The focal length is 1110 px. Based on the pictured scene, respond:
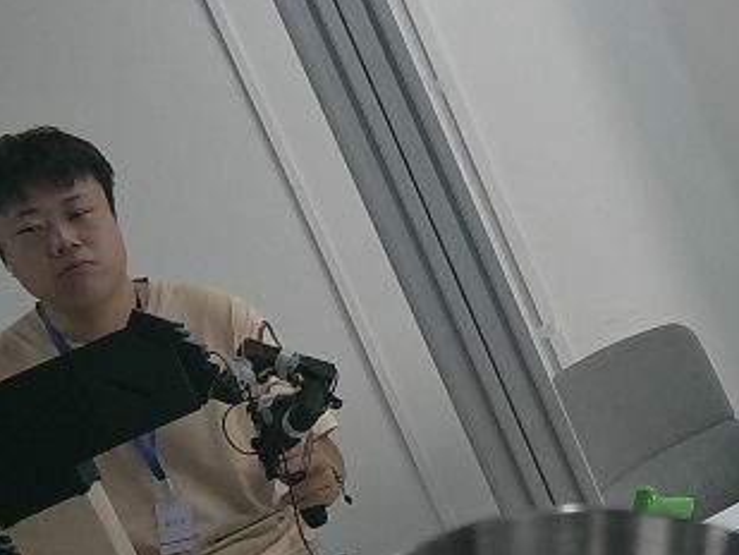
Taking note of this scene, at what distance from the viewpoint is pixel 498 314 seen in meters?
0.687

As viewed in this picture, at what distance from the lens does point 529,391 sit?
27.05 inches

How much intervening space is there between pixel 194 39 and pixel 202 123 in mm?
185

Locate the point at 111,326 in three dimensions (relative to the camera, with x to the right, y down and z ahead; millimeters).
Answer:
(-373, 74, 1671)

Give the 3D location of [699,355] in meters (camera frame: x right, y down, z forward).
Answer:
(0.696, 0.162, 2.290)

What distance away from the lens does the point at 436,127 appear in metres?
0.687

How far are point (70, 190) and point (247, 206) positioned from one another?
1017 millimetres

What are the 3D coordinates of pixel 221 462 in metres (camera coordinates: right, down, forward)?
(-0.234, 0.294, 1.779)

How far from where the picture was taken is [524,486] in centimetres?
68.6

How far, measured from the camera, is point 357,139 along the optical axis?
68.4cm

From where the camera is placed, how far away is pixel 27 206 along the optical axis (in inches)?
61.36

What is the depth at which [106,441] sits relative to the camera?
1.268m

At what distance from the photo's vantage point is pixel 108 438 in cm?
126.9

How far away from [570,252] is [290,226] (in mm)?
674

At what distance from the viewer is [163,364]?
50.29 inches
